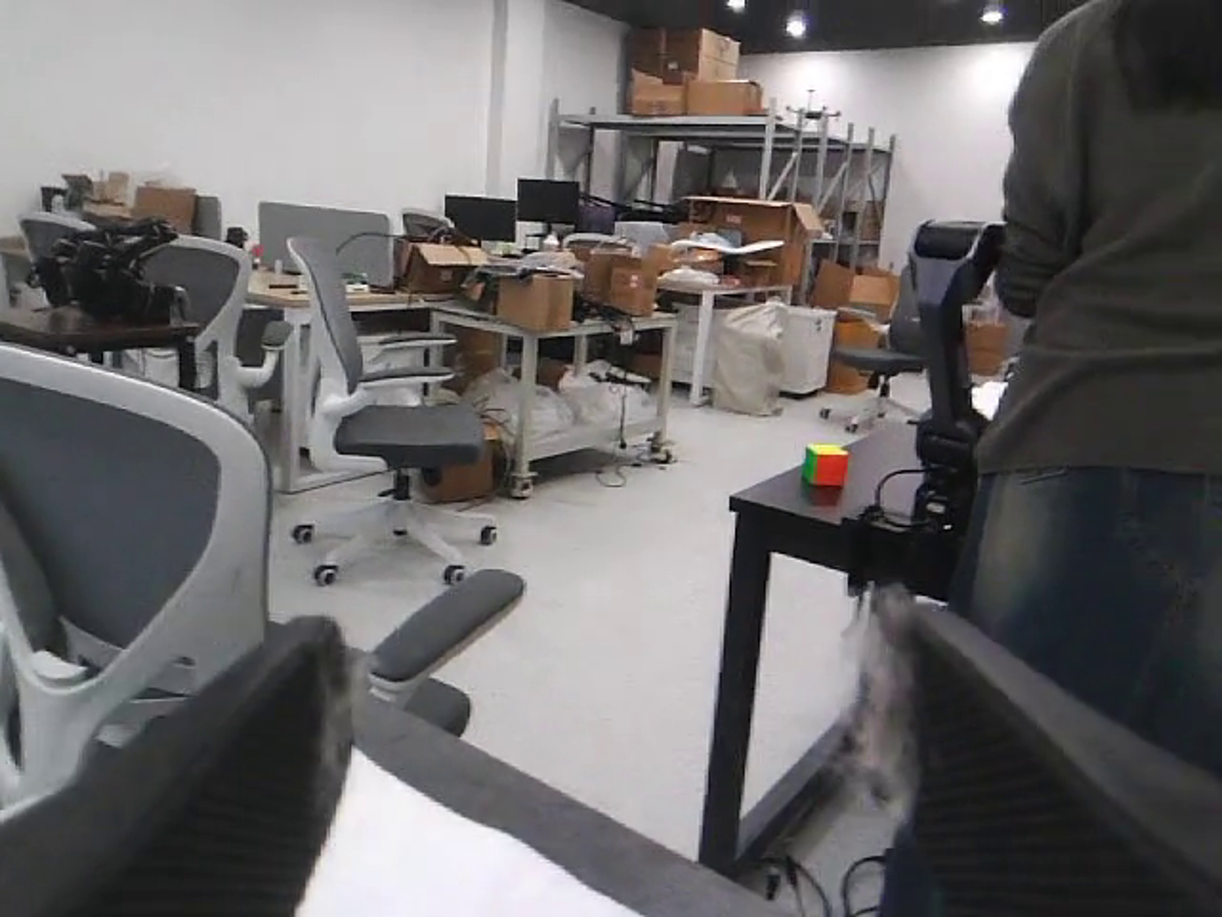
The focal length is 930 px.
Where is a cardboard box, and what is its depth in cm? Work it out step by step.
Position in the image: (440, 268)
Endpoints: (407, 268), (474, 268)
Apparent size = 474 - 407 = 67 px
Actual size ≈ 25.3 cm
Depth = focal length · actual size / apparent size = 930 · 25.3 / 67 = 351.2 cm
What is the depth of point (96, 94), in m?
4.261
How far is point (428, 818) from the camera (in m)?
0.645
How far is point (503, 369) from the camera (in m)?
3.653
